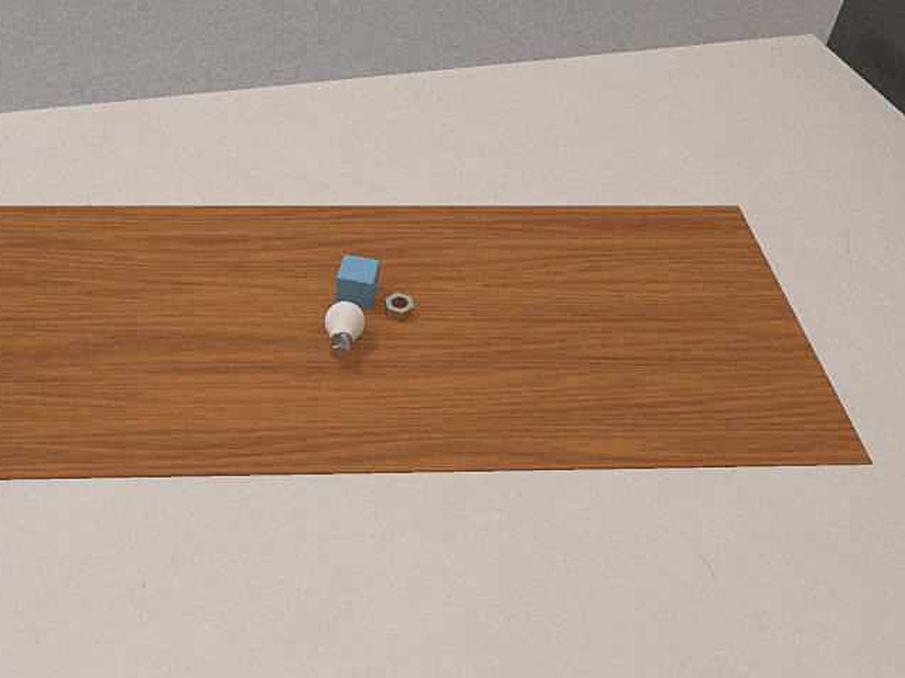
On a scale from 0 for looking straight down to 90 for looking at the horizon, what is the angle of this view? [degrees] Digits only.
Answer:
46
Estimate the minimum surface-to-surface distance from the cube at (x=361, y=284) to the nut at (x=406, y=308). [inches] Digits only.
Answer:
0.3
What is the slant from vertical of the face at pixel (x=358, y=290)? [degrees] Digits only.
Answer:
0
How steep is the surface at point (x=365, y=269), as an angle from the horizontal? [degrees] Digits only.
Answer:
0
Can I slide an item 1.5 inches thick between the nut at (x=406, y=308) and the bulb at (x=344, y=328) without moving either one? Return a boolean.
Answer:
false
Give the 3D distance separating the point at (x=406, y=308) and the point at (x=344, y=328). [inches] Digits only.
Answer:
1.9
